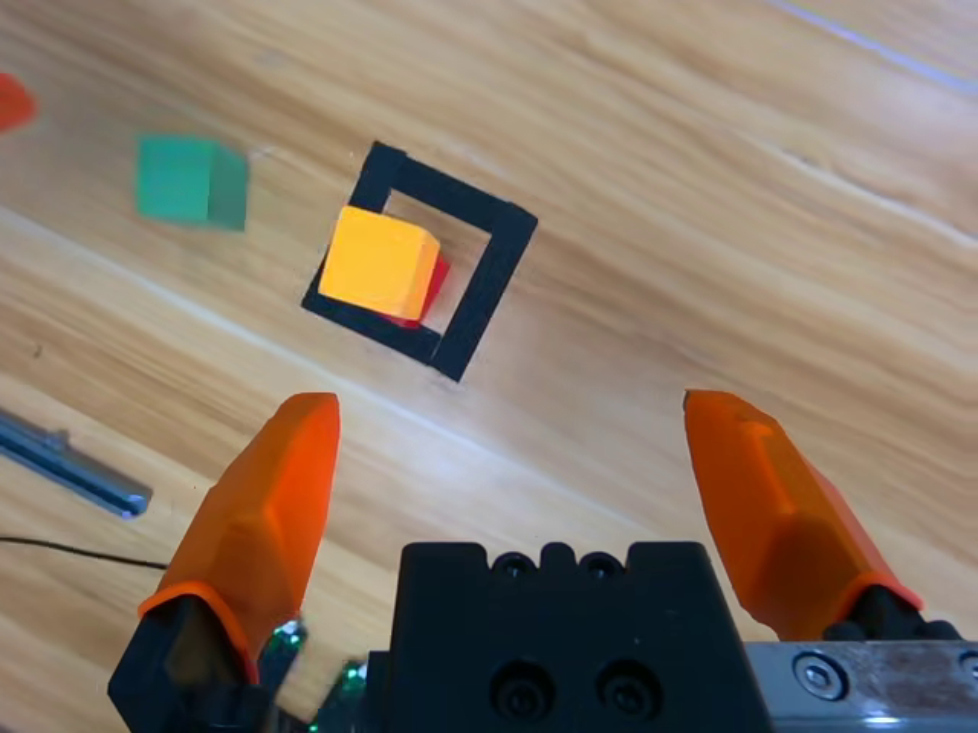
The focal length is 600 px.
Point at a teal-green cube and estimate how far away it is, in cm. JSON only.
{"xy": [191, 179], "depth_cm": 30.3}
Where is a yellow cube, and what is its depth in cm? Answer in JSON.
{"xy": [382, 255], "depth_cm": 25.9}
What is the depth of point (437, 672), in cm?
6.7
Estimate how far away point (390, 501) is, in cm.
35.0
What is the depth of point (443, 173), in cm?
33.3
